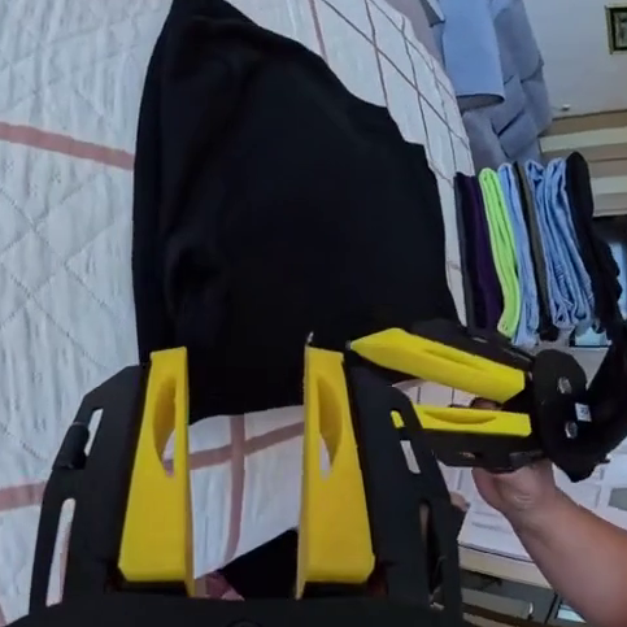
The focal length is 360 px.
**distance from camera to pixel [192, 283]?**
204 mm

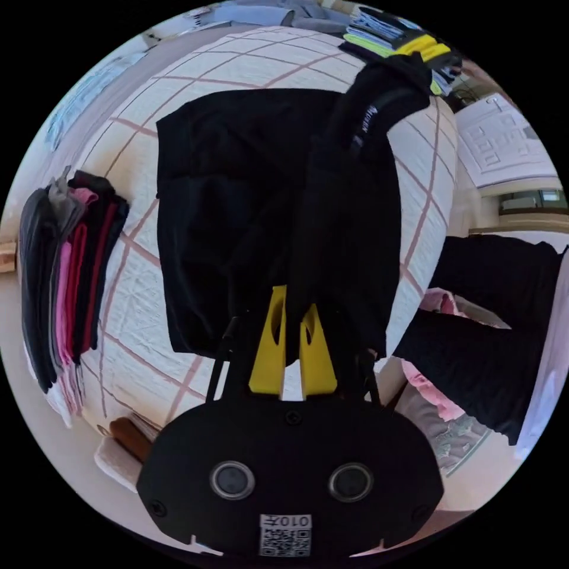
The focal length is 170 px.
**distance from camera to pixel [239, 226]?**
180 mm

